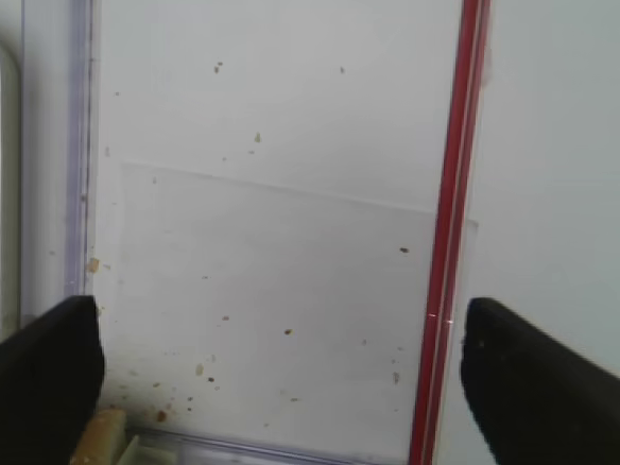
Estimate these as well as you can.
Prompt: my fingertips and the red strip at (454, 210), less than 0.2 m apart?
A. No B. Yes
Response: B

